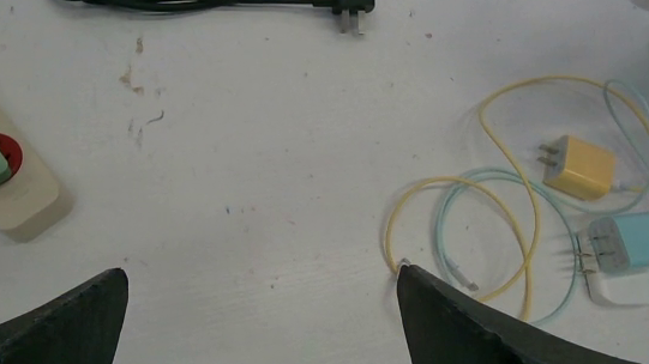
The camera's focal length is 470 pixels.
Tap the power strip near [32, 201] on its side nearest the teal charger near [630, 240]. Does it scoot right or left as the camera sees it?
a) left b) right

a

If a strip of tape covers one side edge of the picture far enough to hide the power strip but not the teal charger, which edge is it on: left or right?
a) right b) left

b

